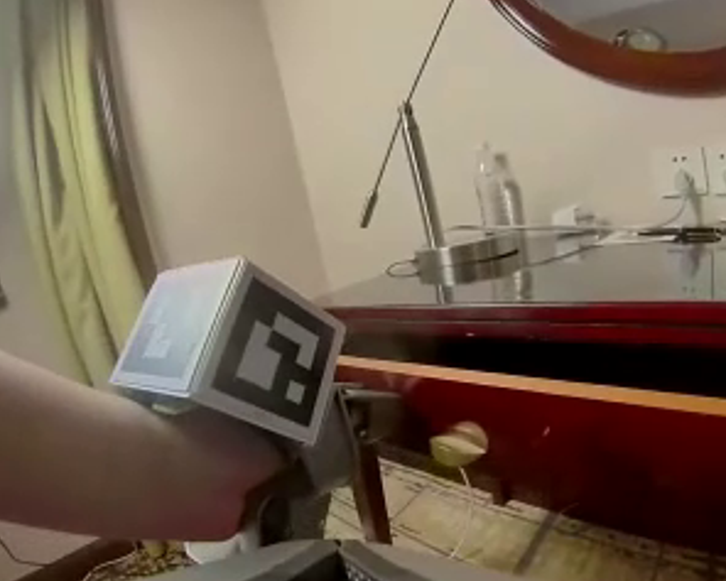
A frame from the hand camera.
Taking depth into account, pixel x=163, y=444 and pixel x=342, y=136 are 1135 millimeters apart.
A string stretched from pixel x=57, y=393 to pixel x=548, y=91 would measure 915 millimeters.
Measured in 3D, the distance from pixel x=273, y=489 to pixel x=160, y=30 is 1332 millimeters.
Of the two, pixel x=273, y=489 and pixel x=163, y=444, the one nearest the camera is pixel x=163, y=444.
